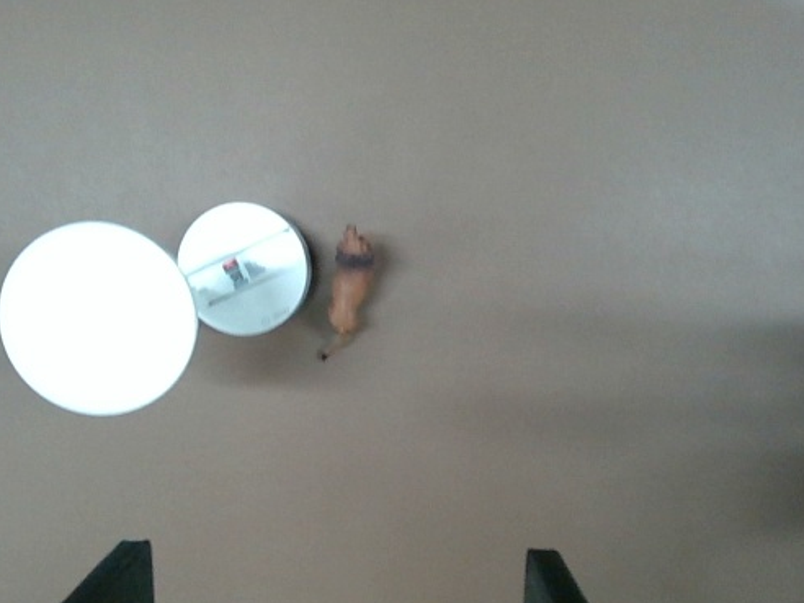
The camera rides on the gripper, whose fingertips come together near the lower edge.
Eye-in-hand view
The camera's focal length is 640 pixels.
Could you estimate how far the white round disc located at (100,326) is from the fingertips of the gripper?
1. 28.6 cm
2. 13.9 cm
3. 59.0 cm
1
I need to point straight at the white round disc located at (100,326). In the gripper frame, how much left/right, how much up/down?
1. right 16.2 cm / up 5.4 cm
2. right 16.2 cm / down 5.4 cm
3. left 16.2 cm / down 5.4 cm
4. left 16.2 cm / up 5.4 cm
4
